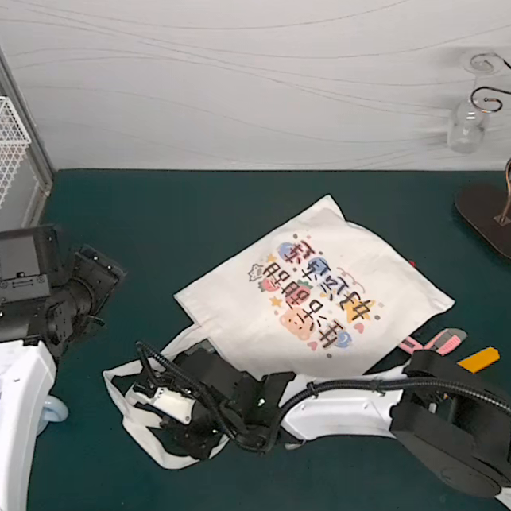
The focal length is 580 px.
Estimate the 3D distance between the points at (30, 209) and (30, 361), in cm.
78.9
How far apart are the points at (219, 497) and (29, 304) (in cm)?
44.6
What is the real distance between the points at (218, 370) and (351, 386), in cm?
18.2
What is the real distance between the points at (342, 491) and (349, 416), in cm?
29.1
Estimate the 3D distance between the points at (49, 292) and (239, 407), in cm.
27.0
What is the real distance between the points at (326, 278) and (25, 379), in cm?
61.2
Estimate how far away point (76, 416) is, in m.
0.881
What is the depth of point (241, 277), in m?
1.056
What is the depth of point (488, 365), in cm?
94.9
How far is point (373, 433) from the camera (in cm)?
57.9
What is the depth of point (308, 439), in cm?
68.7
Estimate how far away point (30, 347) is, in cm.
52.5
